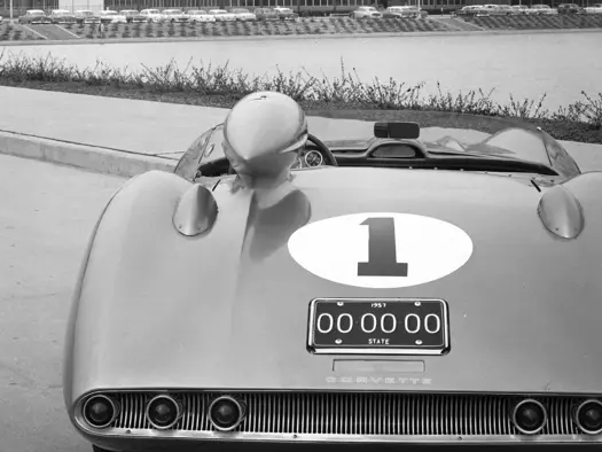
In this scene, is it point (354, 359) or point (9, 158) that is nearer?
point (354, 359)

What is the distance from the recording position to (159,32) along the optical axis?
7245cm

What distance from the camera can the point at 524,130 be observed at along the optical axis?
4426 mm

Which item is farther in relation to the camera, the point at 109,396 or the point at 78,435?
the point at 78,435

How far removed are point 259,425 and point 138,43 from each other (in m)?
57.7

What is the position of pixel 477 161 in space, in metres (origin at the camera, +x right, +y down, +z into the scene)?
(0.61, -0.22, 4.12)

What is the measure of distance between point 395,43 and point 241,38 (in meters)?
12.2

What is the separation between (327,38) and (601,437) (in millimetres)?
64676

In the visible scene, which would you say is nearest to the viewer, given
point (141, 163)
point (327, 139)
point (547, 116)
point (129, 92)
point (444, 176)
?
point (444, 176)

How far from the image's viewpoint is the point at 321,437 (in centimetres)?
283

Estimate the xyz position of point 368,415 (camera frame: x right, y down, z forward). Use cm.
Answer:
(16, 45, 285)

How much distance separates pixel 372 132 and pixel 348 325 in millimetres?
1553

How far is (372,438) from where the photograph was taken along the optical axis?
9.27ft

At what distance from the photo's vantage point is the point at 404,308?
9.78 ft

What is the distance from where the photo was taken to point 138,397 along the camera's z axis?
9.64 ft

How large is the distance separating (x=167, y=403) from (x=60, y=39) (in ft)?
207

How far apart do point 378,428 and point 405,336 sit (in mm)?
235

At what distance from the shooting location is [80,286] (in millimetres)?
3307

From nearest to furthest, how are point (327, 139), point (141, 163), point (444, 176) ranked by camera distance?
1. point (444, 176)
2. point (327, 139)
3. point (141, 163)

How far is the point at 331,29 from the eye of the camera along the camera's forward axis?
7896cm

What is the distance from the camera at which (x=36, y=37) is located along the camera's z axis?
65.5m

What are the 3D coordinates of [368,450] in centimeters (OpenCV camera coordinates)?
(16, 53, 284)

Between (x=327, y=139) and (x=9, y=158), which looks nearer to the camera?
(x=327, y=139)
